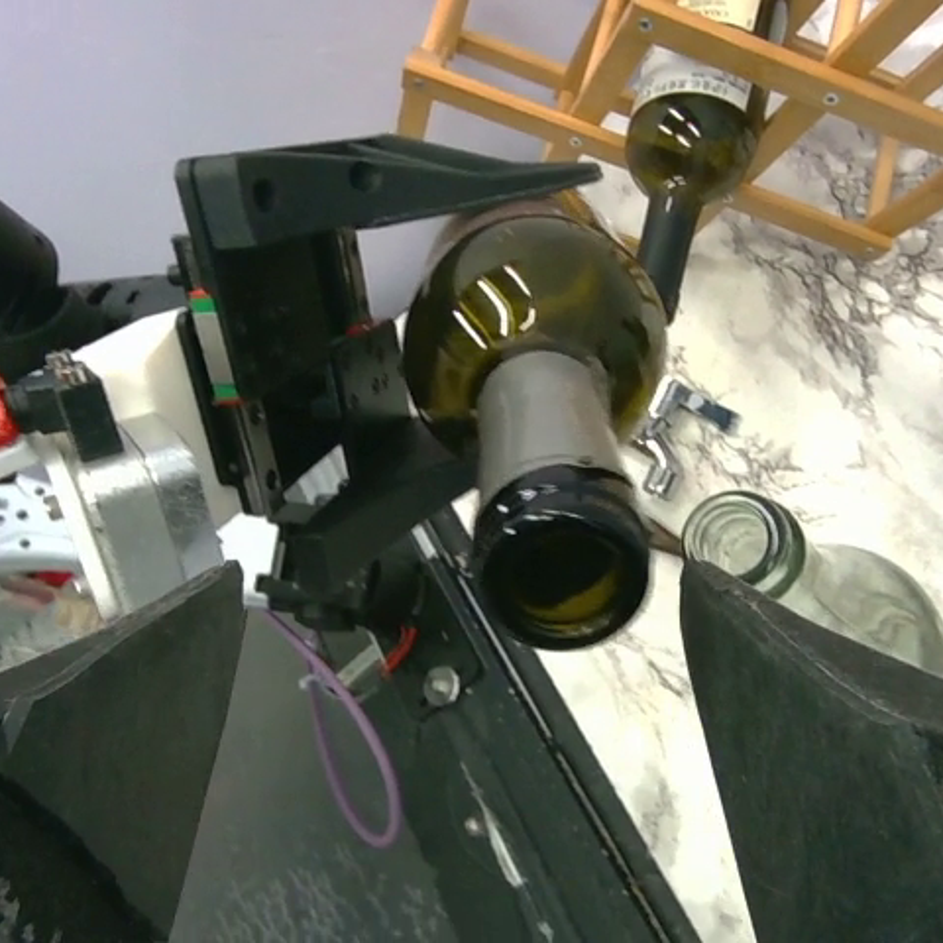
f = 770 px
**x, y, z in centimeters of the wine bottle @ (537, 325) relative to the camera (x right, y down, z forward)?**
[1.2, -3.7, 18.6]

